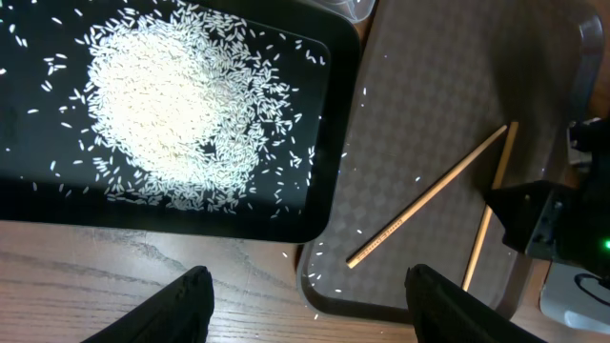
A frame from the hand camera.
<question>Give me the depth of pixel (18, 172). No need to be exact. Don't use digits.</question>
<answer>two hundred twenty-four millimetres</answer>
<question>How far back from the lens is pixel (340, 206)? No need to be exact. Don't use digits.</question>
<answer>three hundred five millimetres</answer>
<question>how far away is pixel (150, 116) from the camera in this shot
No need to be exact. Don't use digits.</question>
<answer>two hundred forty-five millimetres</answer>
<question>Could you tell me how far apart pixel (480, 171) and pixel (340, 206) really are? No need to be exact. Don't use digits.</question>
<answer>one hundred seventy-seven millimetres</answer>
